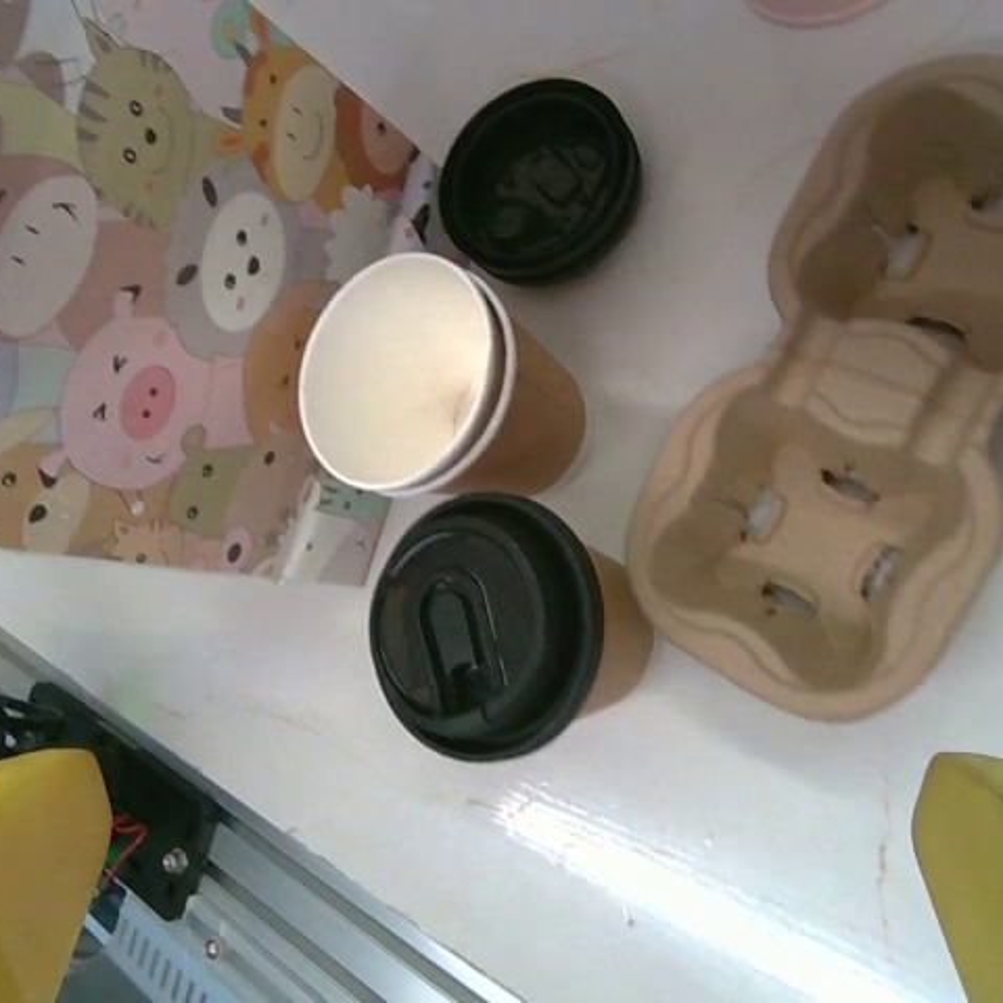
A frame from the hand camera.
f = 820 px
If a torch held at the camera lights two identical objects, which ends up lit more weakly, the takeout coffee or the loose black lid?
the loose black lid

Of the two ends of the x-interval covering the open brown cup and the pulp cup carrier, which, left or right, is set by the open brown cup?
left

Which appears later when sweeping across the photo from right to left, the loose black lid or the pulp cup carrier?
the loose black lid

